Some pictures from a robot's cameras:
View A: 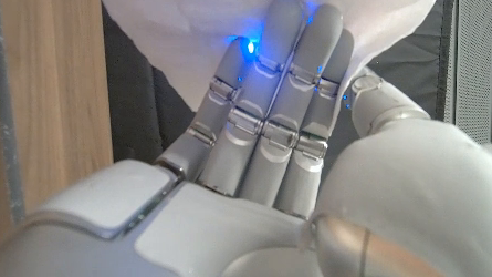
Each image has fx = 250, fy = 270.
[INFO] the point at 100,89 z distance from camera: 471 millimetres
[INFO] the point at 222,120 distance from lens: 114 millimetres
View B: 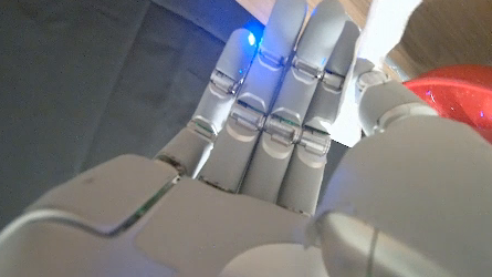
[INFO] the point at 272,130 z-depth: 106 millimetres
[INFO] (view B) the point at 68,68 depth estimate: 527 millimetres
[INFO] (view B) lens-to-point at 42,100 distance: 531 millimetres
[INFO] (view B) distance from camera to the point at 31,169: 553 millimetres
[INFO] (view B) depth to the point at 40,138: 545 millimetres
